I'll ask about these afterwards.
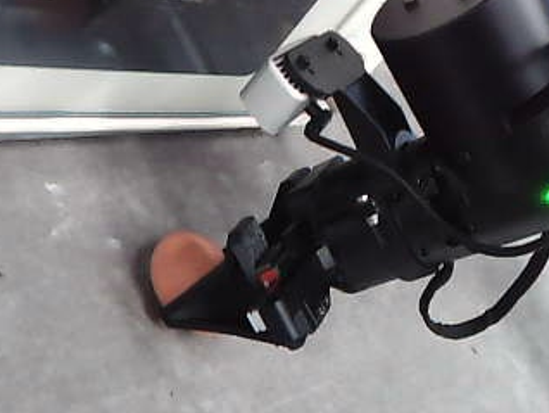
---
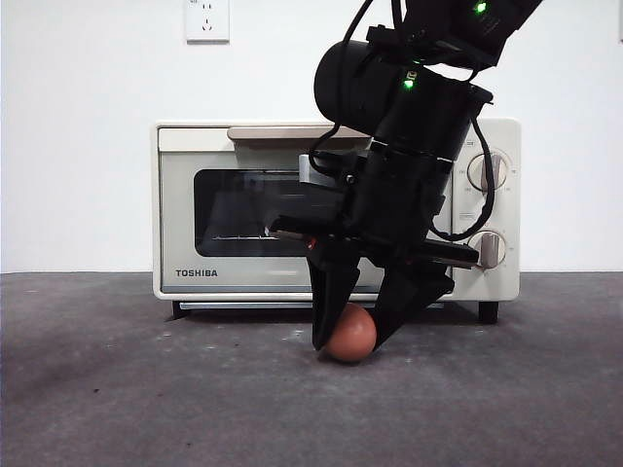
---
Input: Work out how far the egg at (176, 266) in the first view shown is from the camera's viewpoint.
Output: 16.0 inches
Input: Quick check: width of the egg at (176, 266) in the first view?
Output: 1.5 inches
